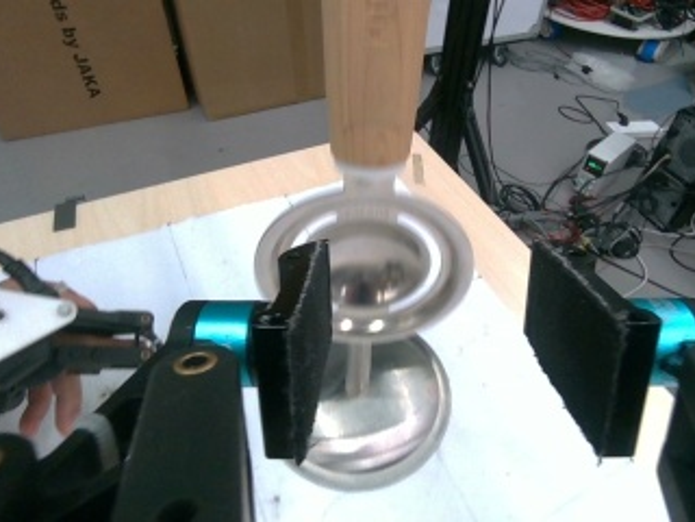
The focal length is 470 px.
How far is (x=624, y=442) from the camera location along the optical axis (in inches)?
2.90

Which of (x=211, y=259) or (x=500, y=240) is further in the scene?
(x=500, y=240)

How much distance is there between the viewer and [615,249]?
1359 mm

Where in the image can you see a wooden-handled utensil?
(368,255)

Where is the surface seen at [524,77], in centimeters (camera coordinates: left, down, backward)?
(-83.0, -86.0, -214.7)

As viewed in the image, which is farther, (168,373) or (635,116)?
(635,116)

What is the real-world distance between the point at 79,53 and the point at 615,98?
210.1cm

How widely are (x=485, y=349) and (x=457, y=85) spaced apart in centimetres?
109.0

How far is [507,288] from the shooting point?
0.471 m

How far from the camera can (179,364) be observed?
7.0 centimetres

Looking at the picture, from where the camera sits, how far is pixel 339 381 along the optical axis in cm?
38.0

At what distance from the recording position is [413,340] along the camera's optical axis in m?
0.402

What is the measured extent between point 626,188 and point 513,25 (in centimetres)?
114.2

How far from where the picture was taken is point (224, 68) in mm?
1654

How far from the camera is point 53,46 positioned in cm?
148.2

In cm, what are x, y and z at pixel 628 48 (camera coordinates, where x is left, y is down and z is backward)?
(-149.4, -112.5, -238.5)

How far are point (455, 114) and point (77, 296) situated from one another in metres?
1.261
